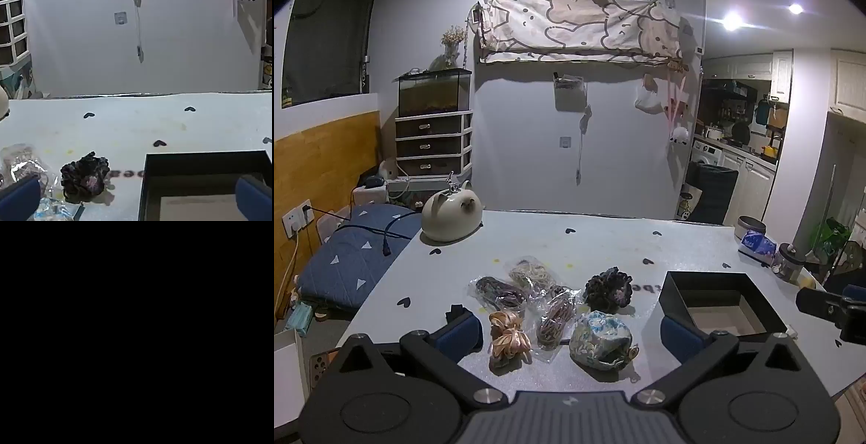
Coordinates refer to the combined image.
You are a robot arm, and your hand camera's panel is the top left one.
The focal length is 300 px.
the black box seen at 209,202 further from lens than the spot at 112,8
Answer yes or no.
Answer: No.
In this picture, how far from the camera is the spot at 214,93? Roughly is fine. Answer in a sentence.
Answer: The camera depth at the spot at 214,93 is 0.84 m.
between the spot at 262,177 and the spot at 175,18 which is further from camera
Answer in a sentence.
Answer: Comparing the spot at 262,177 with the spot at 175,18, the object at greater depth is the spot at 175,18.
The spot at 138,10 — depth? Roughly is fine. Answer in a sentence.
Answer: Seen from the camera, the spot at 138,10 lies at a depth of 1.34 m.
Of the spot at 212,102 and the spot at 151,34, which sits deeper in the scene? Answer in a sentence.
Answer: Measured from the camera, the farther of the spot at 212,102 and the spot at 151,34 is the spot at 151,34.
